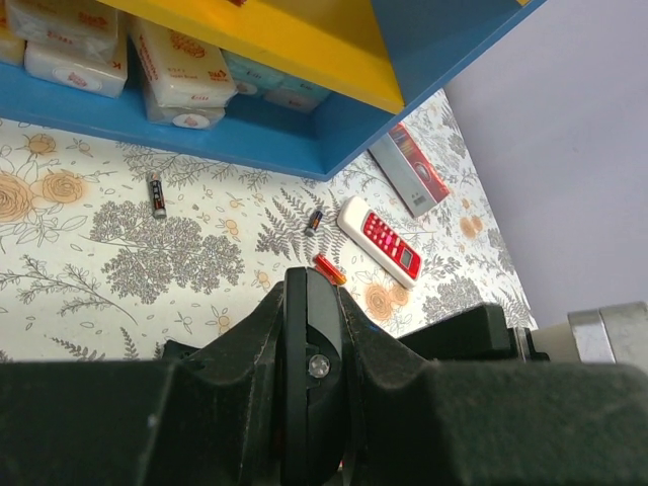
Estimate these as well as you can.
Guess how far pixel 84,32 is from the lens. Report lengths in millimeters.
293 millimeters
Work out whether pixel 36,238 or pixel 545,189 is the more distant one.
pixel 545,189
distance from camera to pixel 244,150 in millimeters?
415 millimeters
Estimate the distance that separates pixel 47,140 and pixel 476,152. Report lengths in millimeters.
756 millimeters
